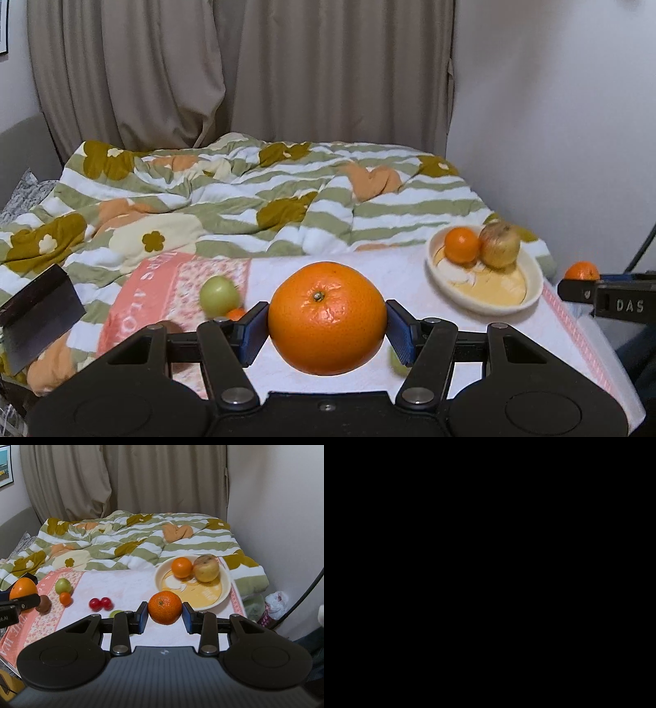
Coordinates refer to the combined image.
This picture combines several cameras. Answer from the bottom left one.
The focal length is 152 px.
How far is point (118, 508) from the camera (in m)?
1.393
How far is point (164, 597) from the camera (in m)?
0.133
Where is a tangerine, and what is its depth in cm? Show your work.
Position in the image: (165, 610)
Opposite edges: (165, 590), (165, 624)
Size in the image = 624 - 590 = 34 px
Real size ~ 3.1 cm
Depth = focal length * real size / size in the image = 152 * 3.1 / 34 = 13.9 cm
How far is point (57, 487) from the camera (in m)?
1.108
